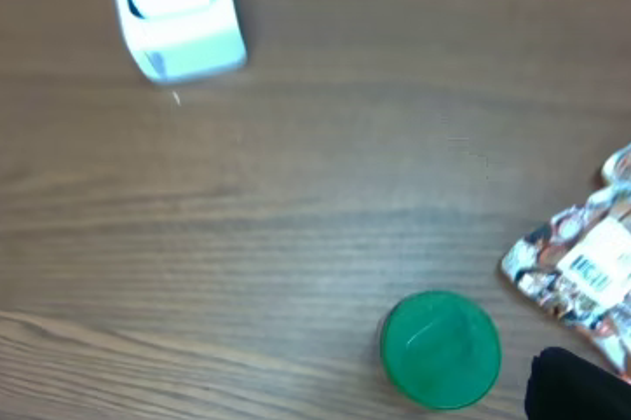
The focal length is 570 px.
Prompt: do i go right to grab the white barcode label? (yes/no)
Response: yes

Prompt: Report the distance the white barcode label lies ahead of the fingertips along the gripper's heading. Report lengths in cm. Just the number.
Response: 23.0

